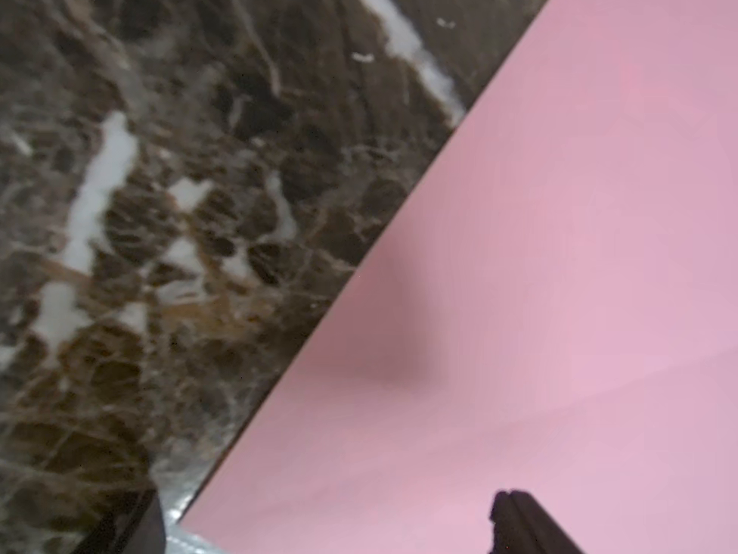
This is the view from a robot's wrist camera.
[request] Relative to where the hand is now, is the pink paper at (609, 311) left or right?
[reply] Easy: right.
[request] By how much should the gripper move forward to bring its tips level with the pink paper at (609, 311)? Roughly is fine.
[reply] Looks like 2 in.
